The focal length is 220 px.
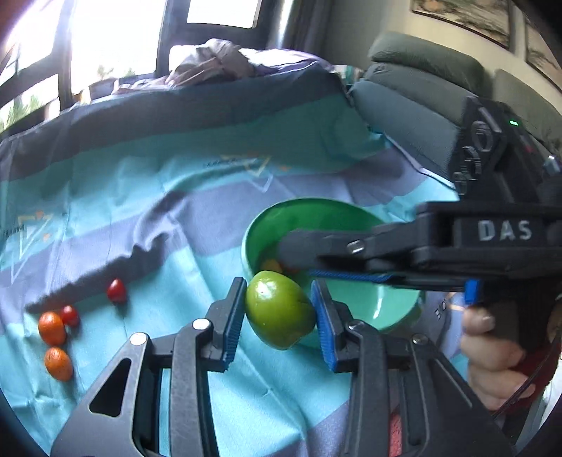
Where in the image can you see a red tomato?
[116, 291]

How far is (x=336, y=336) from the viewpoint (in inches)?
2.87

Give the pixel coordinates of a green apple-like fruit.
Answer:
(277,309)

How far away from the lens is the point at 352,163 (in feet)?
1.94

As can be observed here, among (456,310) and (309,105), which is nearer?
(456,310)

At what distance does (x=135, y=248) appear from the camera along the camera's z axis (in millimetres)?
233

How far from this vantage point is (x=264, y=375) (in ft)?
0.51

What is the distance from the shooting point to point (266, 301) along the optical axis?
3.89 inches

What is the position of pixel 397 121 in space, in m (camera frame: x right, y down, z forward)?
(0.397, -0.373, 0.595)

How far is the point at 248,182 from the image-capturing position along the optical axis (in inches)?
17.47

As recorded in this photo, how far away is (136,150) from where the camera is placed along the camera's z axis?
41.1 centimetres

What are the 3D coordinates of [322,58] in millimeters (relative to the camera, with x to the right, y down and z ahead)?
(254, -1082, 1021)

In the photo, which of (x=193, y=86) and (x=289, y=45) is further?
(x=289, y=45)

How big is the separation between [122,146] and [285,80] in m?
0.46

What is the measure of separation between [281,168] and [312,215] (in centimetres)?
26.6

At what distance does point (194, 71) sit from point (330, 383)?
712mm

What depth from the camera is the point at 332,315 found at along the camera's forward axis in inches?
3.41

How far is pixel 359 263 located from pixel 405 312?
0.14 m

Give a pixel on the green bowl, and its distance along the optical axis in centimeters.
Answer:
(317,214), 29.9 centimeters
